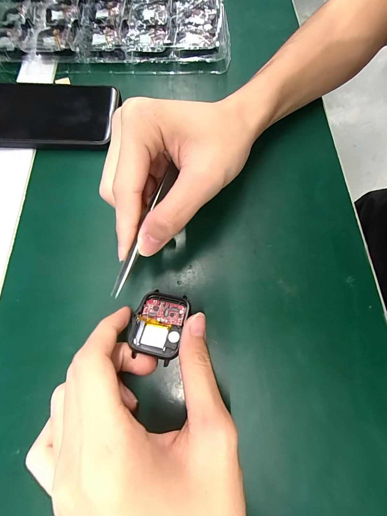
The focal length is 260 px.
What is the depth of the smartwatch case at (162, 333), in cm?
18.5
